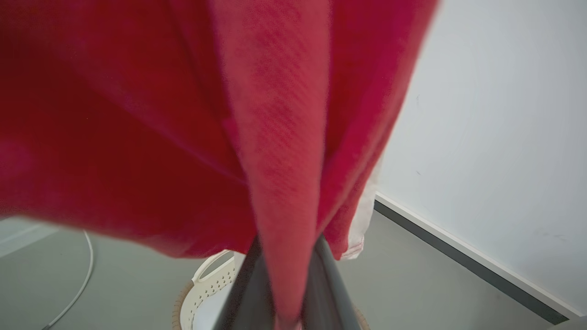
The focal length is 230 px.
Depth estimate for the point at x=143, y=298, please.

About 0.535 metres.

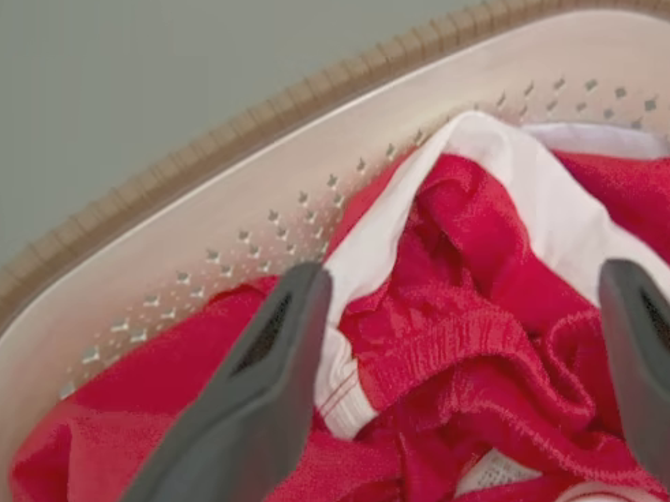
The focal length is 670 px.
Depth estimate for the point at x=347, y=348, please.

About 0.234 metres.

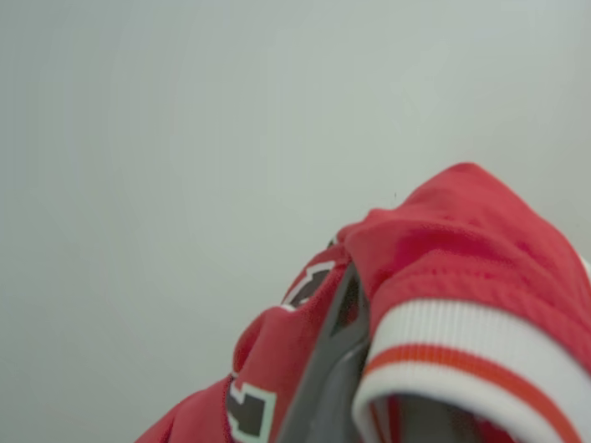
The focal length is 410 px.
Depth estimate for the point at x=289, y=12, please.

About 0.553 metres.

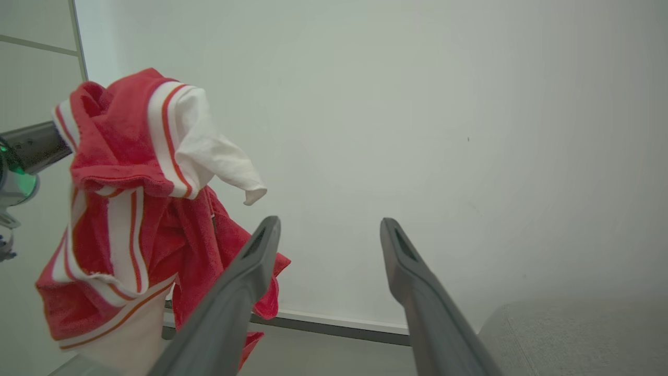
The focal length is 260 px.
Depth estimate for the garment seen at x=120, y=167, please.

About 0.159 metres.

